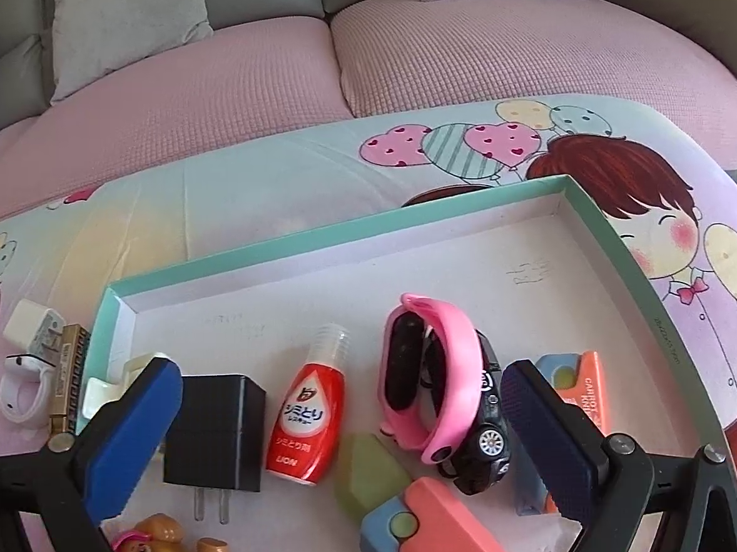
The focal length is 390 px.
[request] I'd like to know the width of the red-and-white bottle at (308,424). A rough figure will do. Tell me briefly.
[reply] Around 25 millimeters across.
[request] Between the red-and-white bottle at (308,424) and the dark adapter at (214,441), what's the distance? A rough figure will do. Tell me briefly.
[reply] approx 40 millimeters
